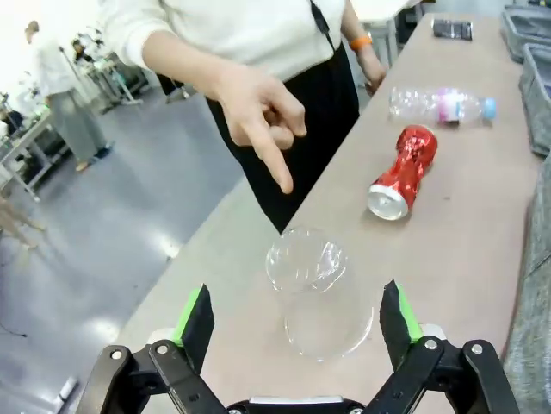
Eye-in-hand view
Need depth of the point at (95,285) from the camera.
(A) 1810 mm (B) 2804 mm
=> A
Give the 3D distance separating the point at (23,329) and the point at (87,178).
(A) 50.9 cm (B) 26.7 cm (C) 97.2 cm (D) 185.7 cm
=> D
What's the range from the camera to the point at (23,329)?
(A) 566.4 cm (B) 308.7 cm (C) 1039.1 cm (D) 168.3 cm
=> D
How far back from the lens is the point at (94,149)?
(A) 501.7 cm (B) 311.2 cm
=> B
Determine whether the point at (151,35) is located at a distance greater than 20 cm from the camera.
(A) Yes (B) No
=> A
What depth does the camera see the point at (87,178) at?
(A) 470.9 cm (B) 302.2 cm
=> B
